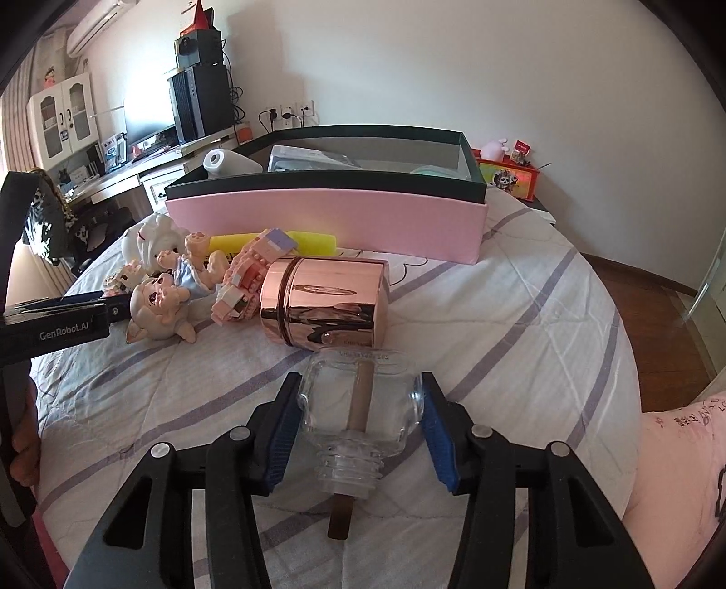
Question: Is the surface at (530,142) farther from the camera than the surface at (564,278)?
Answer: Yes

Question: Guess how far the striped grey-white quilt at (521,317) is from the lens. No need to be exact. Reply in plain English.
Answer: Roughly 14 centimeters from the viewpoint.

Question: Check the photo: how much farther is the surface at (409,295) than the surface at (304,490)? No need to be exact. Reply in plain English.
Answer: Around 7 centimeters deeper.

